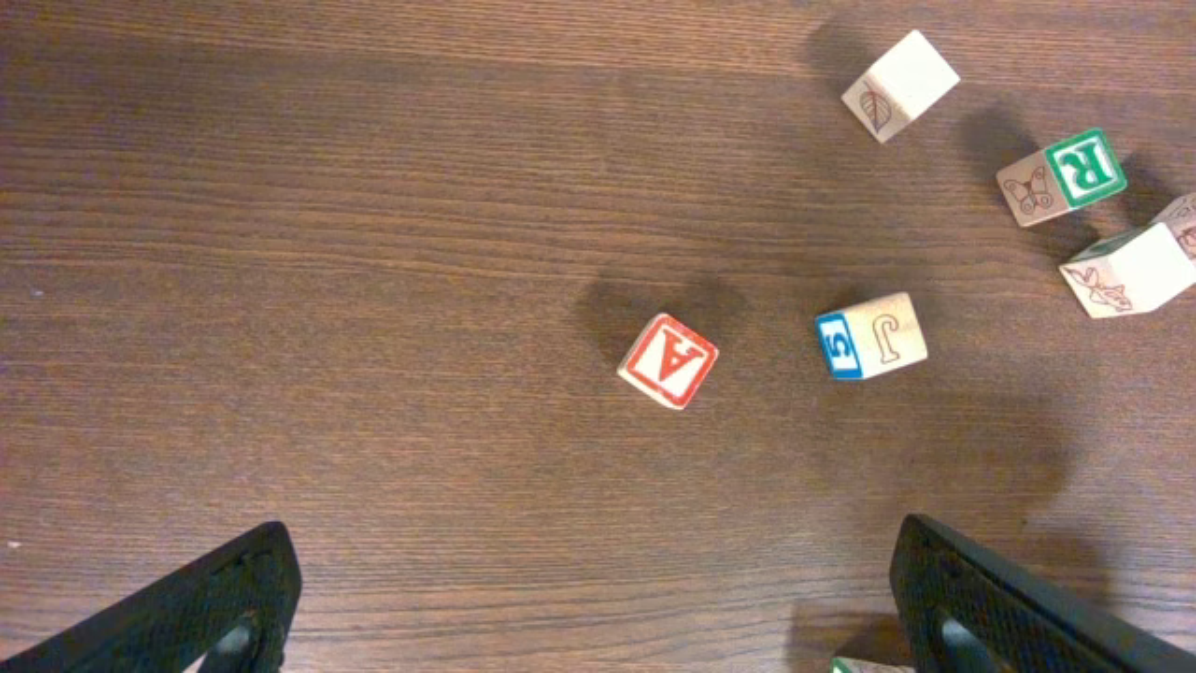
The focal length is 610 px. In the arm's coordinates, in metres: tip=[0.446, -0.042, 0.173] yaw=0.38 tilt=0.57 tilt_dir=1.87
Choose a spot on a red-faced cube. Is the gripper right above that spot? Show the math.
Red-faced cube: pixel (666, 365)
Spot straight below the gripper: (576, 458)
Gap right in the image ≈ 0.035 m
Gap up in the image ≈ 0.040 m
Image right, in the arm's axes = (cos(yaw), sin(yaw)) = (cos(0.38), sin(0.38)) = (0.929, 0.371)
Image up, in the arm's axes = (-sin(yaw), cos(yaw)) = (-0.371, 0.929)
Move = gap right · image right + gap up · image up = 0.035 · (0.929, 0.371) + 0.040 · (-0.371, 0.929) = (0.018, 0.050) m
Target = tip + move = (0.446, -0.042) + (0.018, 0.050) = (0.464, 0.008) m
Length of the move = √(0.018² + 0.050²) = 0.053 m
Lined up (within 0.02 m)? 0.053 ≥ 0.02, so no
